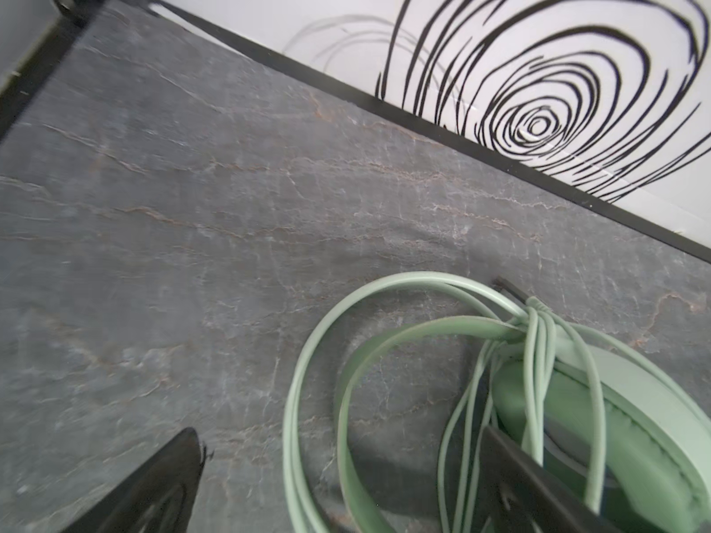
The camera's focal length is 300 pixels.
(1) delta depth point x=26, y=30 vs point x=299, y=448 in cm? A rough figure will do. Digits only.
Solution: 5
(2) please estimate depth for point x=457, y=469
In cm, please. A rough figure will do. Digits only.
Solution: 20
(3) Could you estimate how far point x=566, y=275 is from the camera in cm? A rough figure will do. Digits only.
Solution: 28
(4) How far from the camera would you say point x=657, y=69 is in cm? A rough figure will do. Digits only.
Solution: 25
